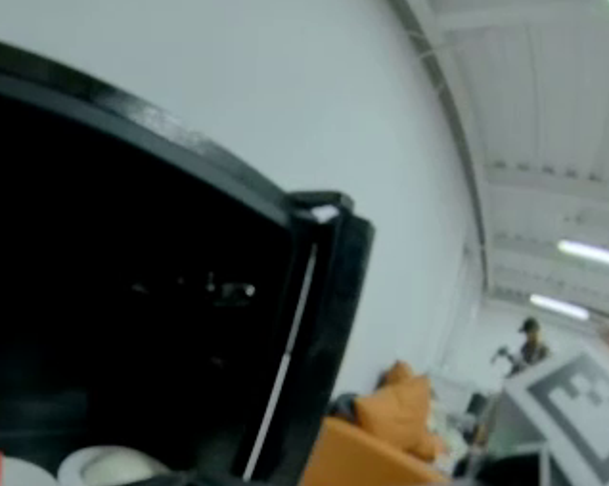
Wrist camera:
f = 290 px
the spot at (253, 127) compared to the spot at (389, 301), nearer: the spot at (253, 127)
the spot at (428, 356) vs the spot at (383, 213) farther: the spot at (428, 356)
estimated 3D distance, the spot at (449, 347) to the spot at (383, 213): 2.60 m
d_depth(the spot at (449, 347), the spot at (420, 444)): 1.92 m
estimated depth of the spot at (357, 418): 1.17 m
